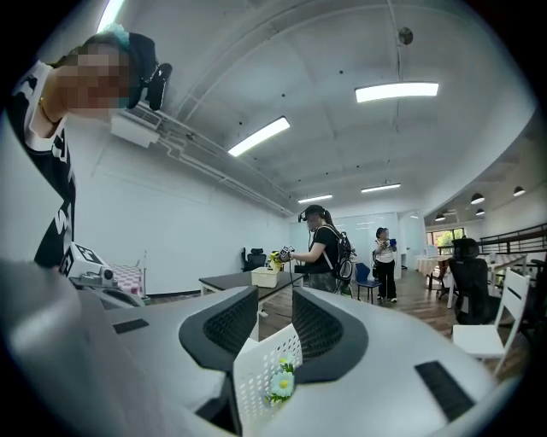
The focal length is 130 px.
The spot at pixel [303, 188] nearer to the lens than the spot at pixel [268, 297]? no
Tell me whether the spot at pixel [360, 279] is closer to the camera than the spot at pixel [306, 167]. yes
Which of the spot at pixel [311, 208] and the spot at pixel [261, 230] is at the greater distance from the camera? the spot at pixel [261, 230]
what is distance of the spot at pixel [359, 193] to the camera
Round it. 15 ft
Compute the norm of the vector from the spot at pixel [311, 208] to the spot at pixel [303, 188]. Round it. 13 ft
